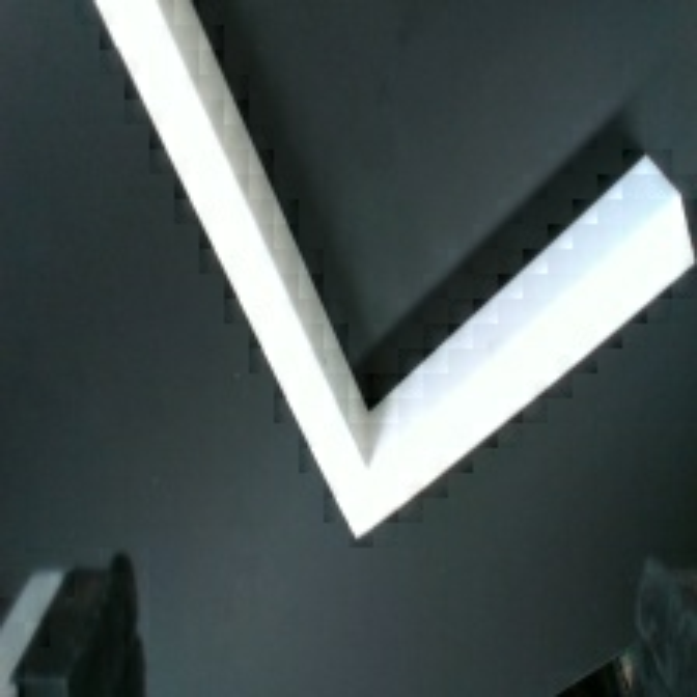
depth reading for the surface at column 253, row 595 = 12.3 inches
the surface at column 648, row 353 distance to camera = 9.9 inches
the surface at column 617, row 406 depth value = 10.3 inches
